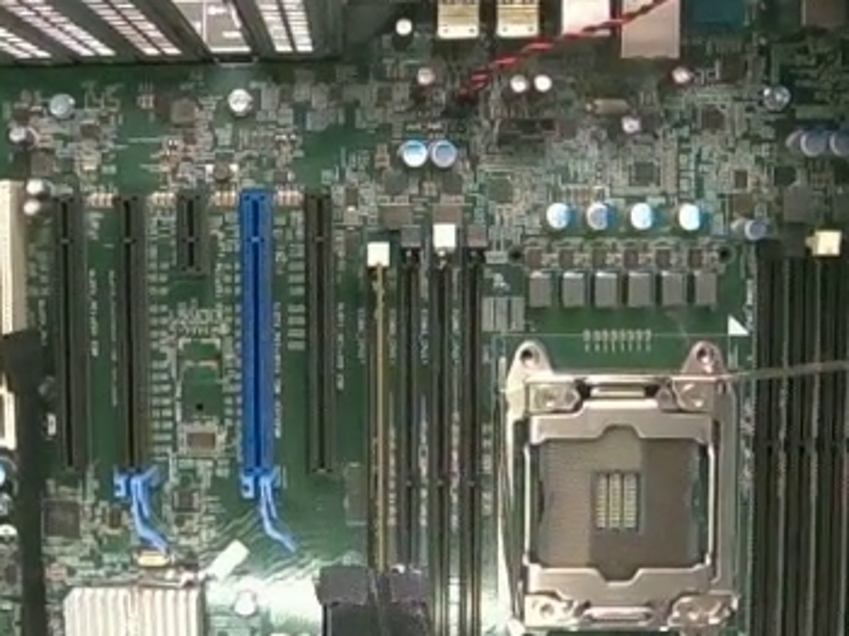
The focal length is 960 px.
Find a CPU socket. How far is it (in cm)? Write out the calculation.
Location: (620, 458)
Edge pixels: (619, 373), (619, 629)
Size in pixels = 629 - 373 = 256 px
Real size ≈ 8.4 cm
Depth = focal length × real size / size in pixels = 960 × 8.4 / 256 = 31.5 cm
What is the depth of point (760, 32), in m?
0.301
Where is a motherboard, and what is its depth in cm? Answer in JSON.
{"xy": [545, 337], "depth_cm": 30.9}
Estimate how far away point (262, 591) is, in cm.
31.7
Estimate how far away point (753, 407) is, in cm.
30.7
